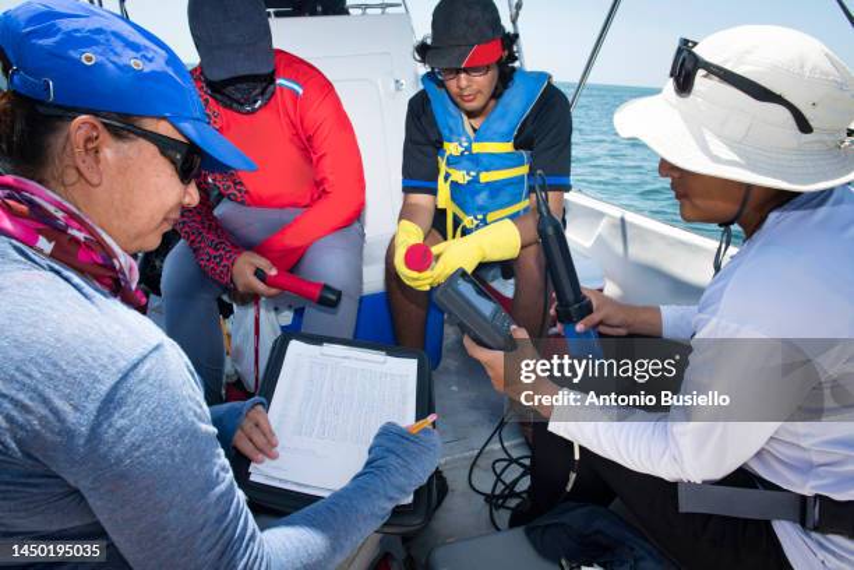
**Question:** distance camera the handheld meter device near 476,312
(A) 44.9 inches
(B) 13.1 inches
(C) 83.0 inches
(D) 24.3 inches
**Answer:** A

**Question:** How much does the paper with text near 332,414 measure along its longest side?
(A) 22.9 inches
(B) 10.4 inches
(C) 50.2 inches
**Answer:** B

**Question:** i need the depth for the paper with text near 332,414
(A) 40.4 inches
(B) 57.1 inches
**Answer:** A

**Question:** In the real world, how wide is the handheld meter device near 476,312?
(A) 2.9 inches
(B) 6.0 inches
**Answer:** A

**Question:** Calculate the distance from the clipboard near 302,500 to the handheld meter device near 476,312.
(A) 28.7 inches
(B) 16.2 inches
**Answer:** B

